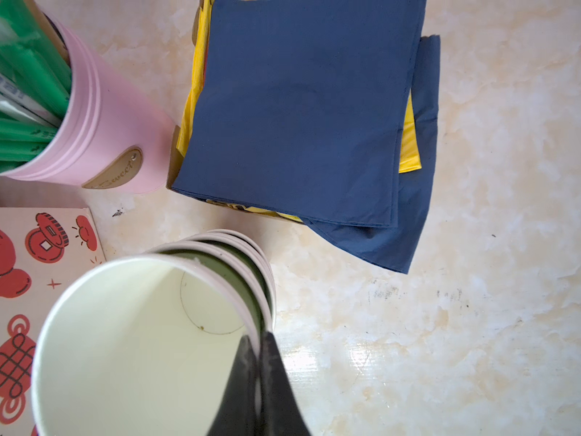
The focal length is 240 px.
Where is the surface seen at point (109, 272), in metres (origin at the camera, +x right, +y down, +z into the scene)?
(-0.067, 0.019, 0.082)

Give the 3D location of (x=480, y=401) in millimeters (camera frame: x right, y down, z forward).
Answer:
(201, 184, 303)

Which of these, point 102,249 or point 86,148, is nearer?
point 86,148

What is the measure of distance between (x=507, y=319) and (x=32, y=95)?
1.449 ft

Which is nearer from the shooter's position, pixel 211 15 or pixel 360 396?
pixel 211 15

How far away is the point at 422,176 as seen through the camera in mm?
217

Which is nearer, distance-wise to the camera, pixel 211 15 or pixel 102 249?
pixel 211 15

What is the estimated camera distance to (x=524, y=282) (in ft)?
0.995

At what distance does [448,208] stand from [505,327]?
0.434 feet

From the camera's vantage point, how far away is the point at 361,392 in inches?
11.69

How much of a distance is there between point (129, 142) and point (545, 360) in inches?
18.18

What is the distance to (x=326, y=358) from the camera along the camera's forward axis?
0.294 meters

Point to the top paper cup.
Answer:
[130, 340]

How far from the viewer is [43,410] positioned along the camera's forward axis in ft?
0.244

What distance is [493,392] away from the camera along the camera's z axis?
304 millimetres

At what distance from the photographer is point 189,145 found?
236mm

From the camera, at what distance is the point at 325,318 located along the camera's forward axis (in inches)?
11.54

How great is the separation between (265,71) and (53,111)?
18.2 centimetres
